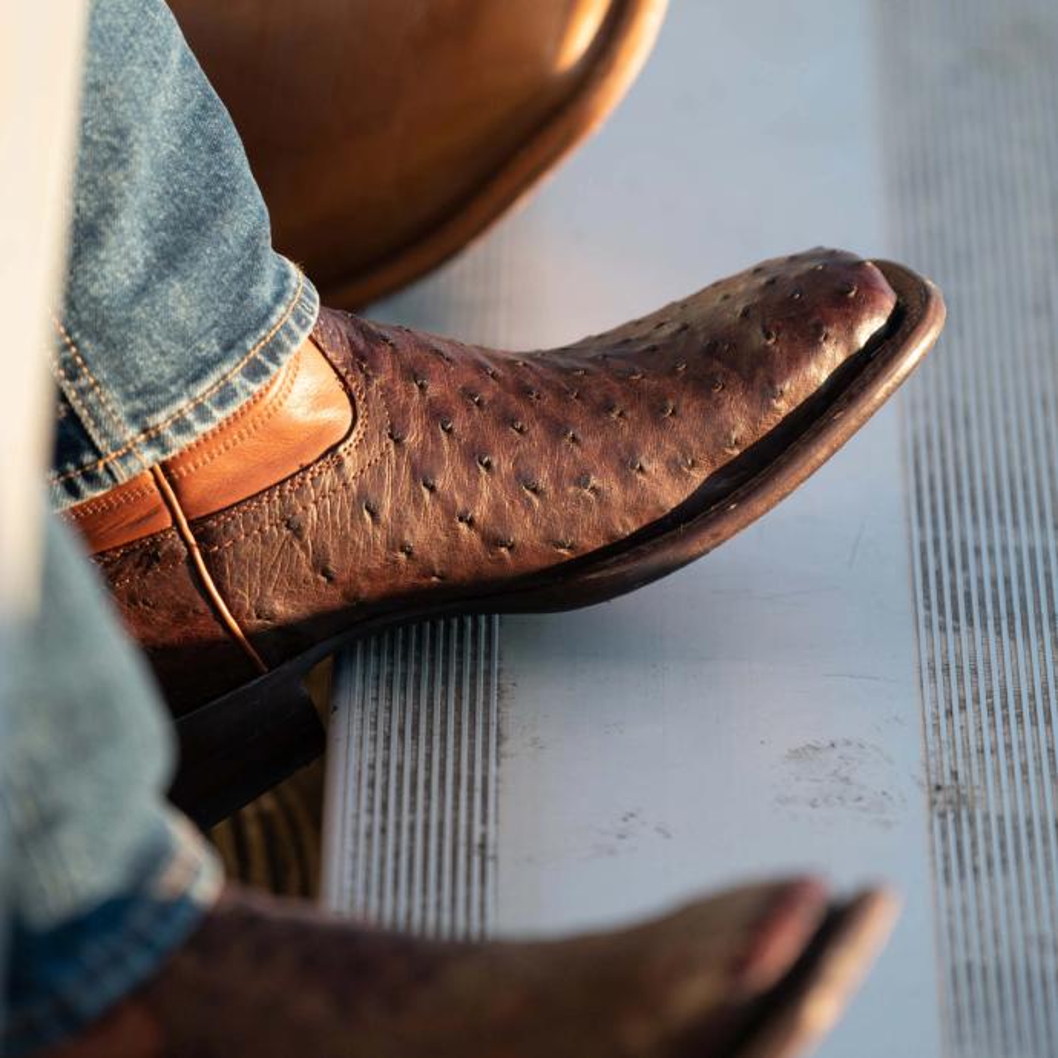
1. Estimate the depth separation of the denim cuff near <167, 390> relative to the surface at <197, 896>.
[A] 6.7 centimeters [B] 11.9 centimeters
[B] 11.9 centimeters
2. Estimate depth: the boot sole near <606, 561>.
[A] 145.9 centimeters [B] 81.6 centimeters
[B] 81.6 centimeters
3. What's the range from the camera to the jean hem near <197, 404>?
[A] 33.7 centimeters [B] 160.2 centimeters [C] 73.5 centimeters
[C] 73.5 centimeters
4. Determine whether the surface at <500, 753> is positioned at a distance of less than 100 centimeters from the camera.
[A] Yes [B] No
[A] Yes
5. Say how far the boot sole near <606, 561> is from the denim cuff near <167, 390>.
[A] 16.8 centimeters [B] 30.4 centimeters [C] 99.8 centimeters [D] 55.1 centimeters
[A] 16.8 centimeters
